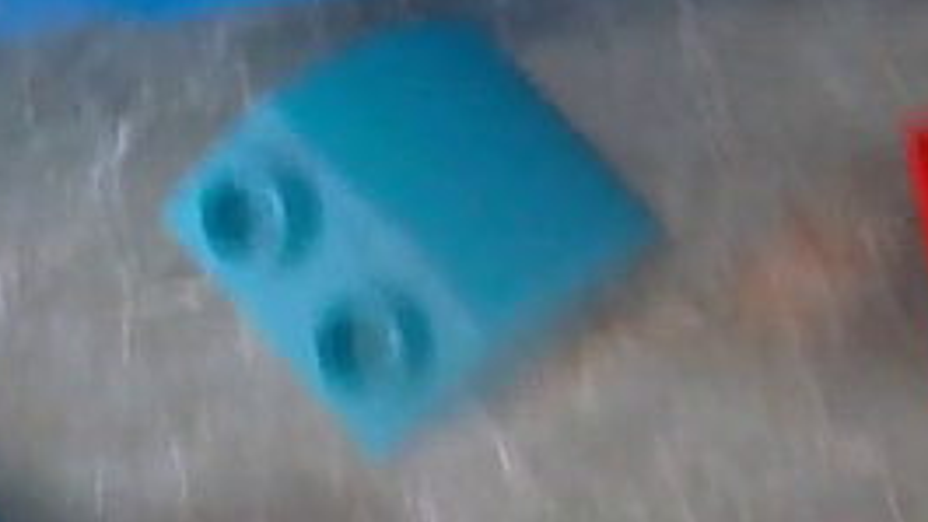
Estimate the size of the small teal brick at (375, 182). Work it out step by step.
True span ≈ 3.3 cm
Edges: (288, 84), (523, 349)
Span in pixels = √((523 − 288)² + (349 − 84)²) = 354 px
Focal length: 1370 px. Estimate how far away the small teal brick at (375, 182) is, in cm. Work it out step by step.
Depth = focal length × true span / span in pixels = 1370 × 3.3 / 354 = 12.8 cm
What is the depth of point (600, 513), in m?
0.15
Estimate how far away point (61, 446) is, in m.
0.17
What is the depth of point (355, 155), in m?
0.13
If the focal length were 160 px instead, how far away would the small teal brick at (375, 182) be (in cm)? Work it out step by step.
Depth = focal length × true span / span in pixels = 160 × 3.3 / 354 = 1.5 cm
